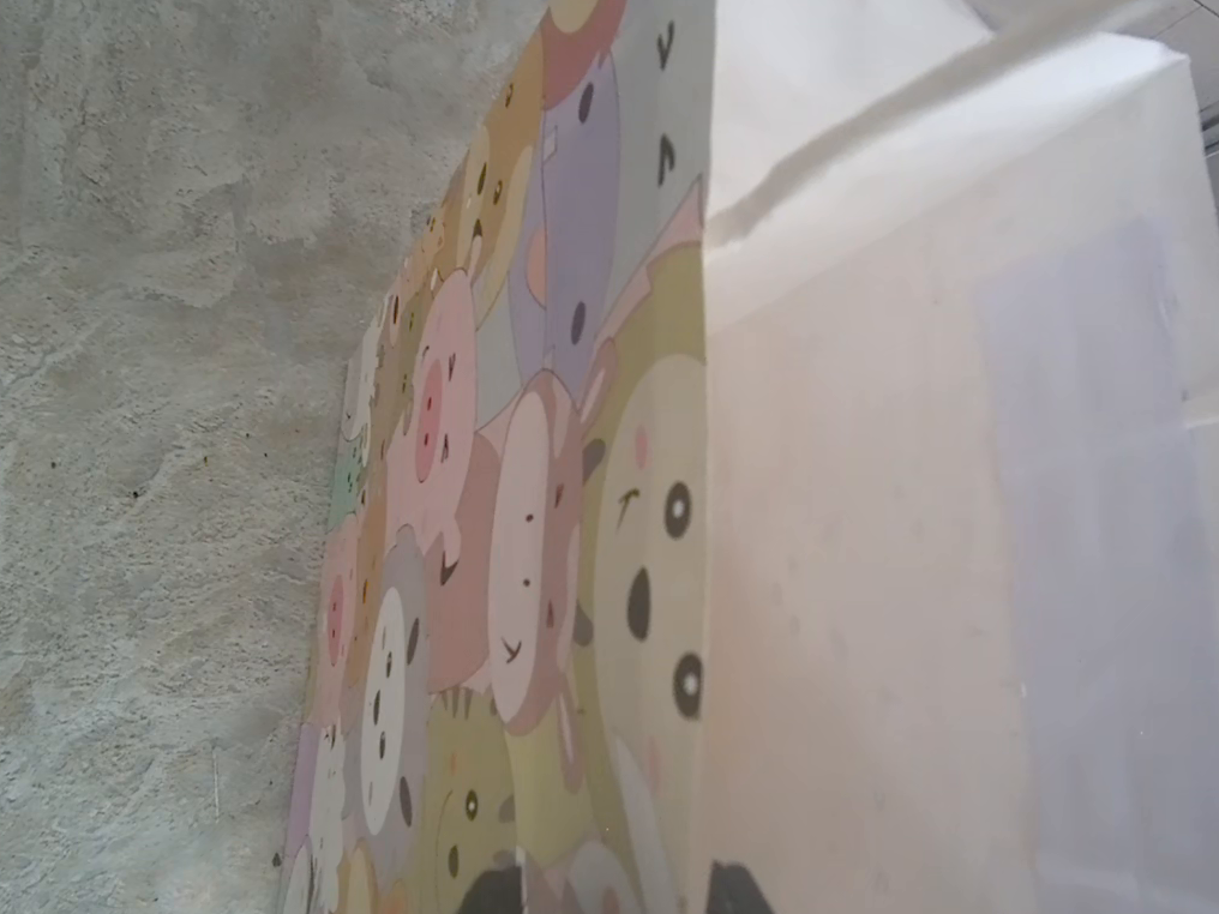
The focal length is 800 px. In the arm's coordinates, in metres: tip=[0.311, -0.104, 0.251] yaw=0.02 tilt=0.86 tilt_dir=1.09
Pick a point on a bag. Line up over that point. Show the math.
Bag: pixel (634, 426)
Going straight down, the gripper lands at: (608, 910)
Error right in the image ≈ -0.007 m (as if seen from straight overhead; perspective puts the point's pixel right of the landing spot)
Error up in the image ≈ 0.049 m
Image right, in the arm's axes = (cos(yaw), sin(yaw)) = (cos(0.02), sin(0.02)) = (1.000, 0.020)
Image up, in the arm's axes = (-sin(yaw), cos(yaw)) = (-0.020, 1.000)
Move = error right * image right + error up * image up = -0.007 * (1.000, 0.020) + 0.049 * (-0.020, 1.000) = (-0.008, 0.049) m
Target = tip + move = (0.311, -0.104) + (-0.008, 0.049) = (0.303, -0.055) m
Distance to move = sqrt((-0.008)^2 + 0.049^2) = 0.050 m
Lined up before the move (within 0.02 m)? 0.050 >= 0.02, so no
